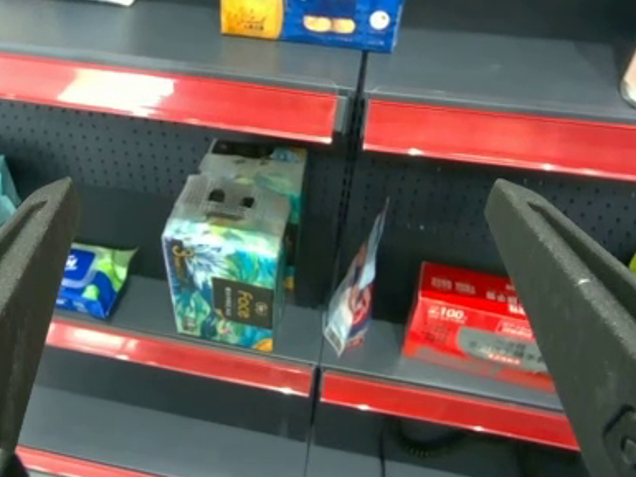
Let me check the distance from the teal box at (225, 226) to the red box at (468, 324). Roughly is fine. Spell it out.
thirty-one centimetres

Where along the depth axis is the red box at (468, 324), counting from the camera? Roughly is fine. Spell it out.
sixty-five centimetres

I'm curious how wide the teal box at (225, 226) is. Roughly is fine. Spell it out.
fourteen centimetres

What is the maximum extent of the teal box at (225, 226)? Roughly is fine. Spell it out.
twenty-one centimetres

